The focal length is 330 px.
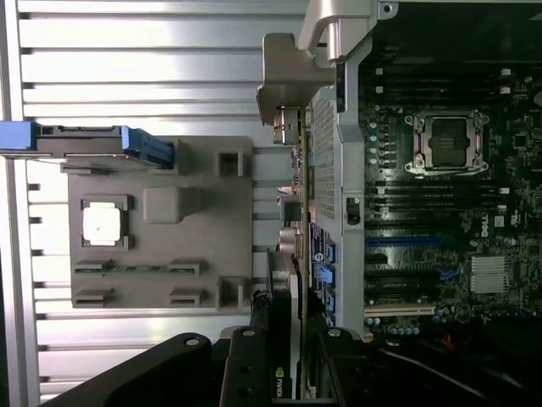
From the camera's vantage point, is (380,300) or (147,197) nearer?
(147,197)

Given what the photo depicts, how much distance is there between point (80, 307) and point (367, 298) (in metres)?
0.333

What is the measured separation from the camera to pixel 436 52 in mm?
360

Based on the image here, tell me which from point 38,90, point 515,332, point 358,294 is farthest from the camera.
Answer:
point 38,90

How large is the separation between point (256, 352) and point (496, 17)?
322mm

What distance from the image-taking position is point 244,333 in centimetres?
10.8

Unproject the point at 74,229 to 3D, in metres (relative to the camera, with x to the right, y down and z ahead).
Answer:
(-0.233, 0.026, 0.392)

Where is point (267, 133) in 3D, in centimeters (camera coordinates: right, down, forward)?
(-0.4, -8.9, 40.3)

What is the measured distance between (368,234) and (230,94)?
0.768ft

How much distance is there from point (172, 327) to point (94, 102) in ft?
0.949

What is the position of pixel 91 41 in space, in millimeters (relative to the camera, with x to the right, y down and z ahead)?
(-212, -197, 393)

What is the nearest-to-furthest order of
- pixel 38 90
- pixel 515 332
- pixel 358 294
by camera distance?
pixel 358 294 < pixel 515 332 < pixel 38 90

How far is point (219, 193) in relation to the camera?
400 mm

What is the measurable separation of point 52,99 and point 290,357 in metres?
0.423

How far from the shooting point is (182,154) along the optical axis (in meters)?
0.374

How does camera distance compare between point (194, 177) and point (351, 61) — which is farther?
point (194, 177)

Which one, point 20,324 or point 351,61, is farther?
point 20,324

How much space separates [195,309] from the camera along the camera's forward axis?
0.411m

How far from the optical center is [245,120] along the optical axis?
402 millimetres

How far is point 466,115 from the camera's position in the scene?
388 millimetres

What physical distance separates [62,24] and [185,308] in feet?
1.197

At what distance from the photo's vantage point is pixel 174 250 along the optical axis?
0.401 metres

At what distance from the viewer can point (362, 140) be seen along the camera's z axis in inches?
9.44
